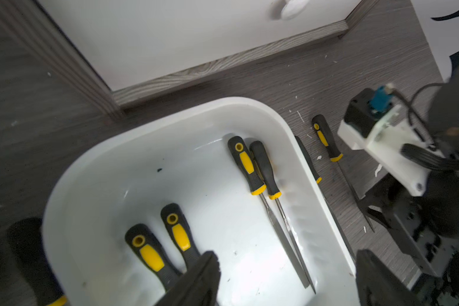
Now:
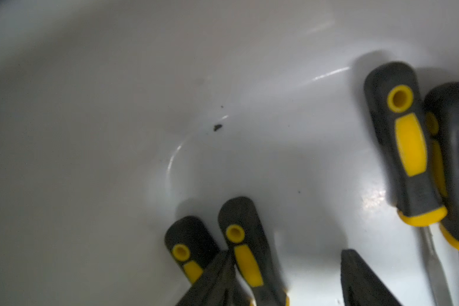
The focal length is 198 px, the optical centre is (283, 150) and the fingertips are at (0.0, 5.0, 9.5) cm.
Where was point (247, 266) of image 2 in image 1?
[180, 237]
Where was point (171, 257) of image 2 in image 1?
[129, 247]
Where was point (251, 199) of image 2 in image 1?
[177, 203]
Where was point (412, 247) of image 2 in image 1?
[260, 206]
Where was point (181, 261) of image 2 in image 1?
[139, 247]
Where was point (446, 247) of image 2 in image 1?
[270, 201]
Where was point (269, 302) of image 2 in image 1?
[193, 256]
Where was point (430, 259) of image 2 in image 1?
[268, 210]
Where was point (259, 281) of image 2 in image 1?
[188, 244]
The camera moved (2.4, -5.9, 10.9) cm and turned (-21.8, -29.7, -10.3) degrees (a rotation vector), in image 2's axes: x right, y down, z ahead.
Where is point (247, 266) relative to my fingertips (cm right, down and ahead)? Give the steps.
In image 1: (180, 237)
Lens distortion: small
With the camera's turn undone = (180, 237) rotated by (21.8, 29.7, 10.3) degrees = (289, 143)
Parallax in y = 143 - 266 = -123 px
Pixels from centre = 143 - 150 = -7 px
Depth = (focal length · move down - pixels from centre · move ahead) / parallax = (198 · (-5.9) - (-7) · 10.9) / (-123) = (-1168.2 - (-76.3)) / (-123) = -1091.9 / (-123) = 8.9 cm
Right of the camera ≈ -1.6 cm
Down from the camera ≈ 4.9 cm
Offset = (right, down, depth) - fingertips = (-1.6, 4.9, 8.9) - (0.0, 5.0, 9.5) = (-1.6, -0.1, -0.6) cm
Would the fingertips close on that exact spot? yes
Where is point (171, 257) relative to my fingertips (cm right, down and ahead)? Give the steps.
In image 1: (129, 247)
Lens distortion: small
With the camera's turn undone = (129, 247) rotated by (21.8, 29.7, 10.3) degrees = (256, 141)
Parallax in y = 141 - 257 = -116 px
Pixels from centre = 141 - 150 = -9 px
Depth = (focal length · move down - pixels from centre · move ahead) / parallax = (198 · (-5.9) - (-9) · 10.9) / (-116) = (-1168.2 - (-98.1)) / (-116) = -1070.1 / (-116) = 9.2 cm
Right of the camera ≈ -5.3 cm
Down from the camera ≈ 4.7 cm
Offset = (right, down, depth) - fingertips = (-5.3, 4.7, 9.2) - (0.0, 5.0, 9.5) = (-5.3, -0.3, -0.3) cm
Would the fingertips close on that exact spot? no
